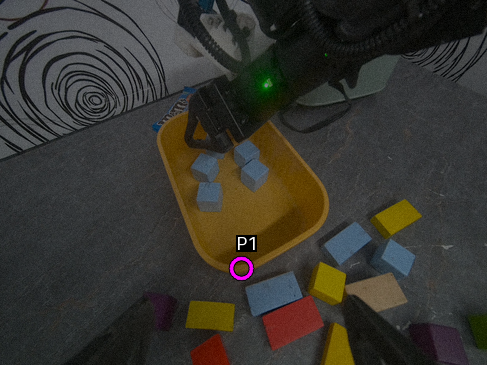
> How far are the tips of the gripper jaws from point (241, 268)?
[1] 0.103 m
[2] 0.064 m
1
